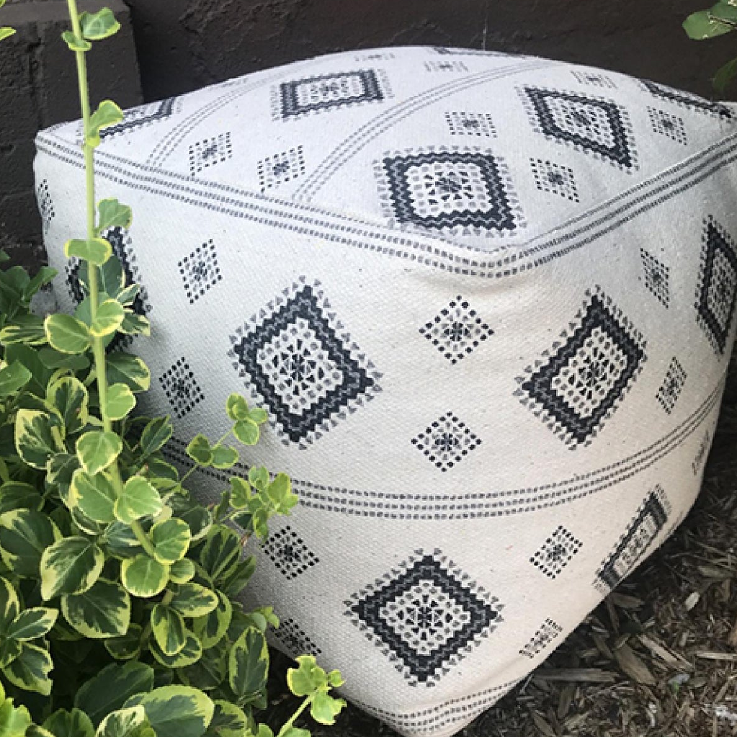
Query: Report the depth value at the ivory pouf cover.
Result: 1.15 m
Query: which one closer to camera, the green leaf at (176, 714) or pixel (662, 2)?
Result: The green leaf at (176, 714)
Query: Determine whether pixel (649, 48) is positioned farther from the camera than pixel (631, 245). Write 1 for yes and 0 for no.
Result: 1
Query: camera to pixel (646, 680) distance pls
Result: 1.44 m
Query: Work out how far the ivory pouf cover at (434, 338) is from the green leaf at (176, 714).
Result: 0.37 m
